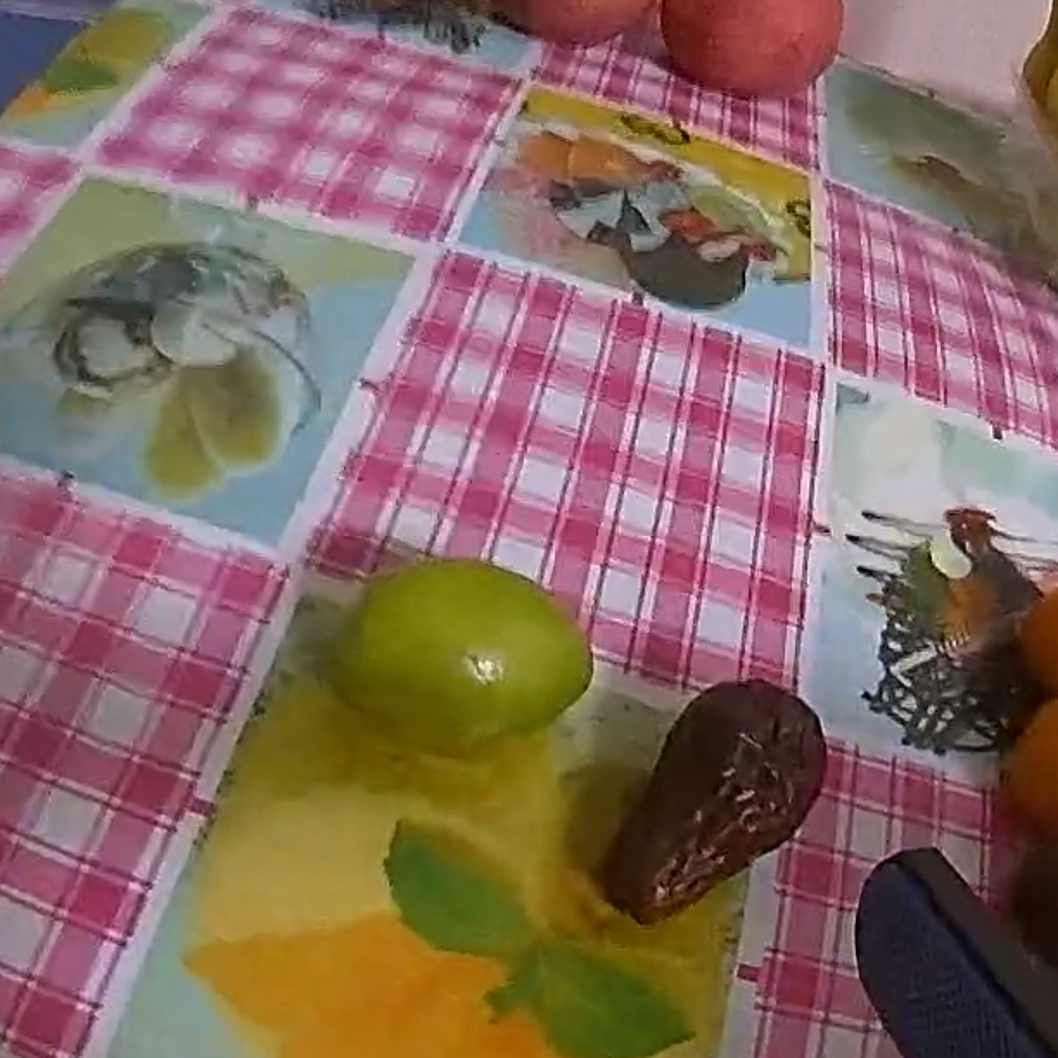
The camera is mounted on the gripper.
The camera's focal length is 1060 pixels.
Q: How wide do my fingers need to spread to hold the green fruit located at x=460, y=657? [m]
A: Something like 0.047 m.
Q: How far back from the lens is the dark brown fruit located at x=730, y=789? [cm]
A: Its depth is about 19.8 cm.
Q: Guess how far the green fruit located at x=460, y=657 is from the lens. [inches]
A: 8.0 in.
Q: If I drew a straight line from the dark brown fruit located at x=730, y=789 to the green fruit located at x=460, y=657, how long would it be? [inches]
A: Close to 2.3 in.
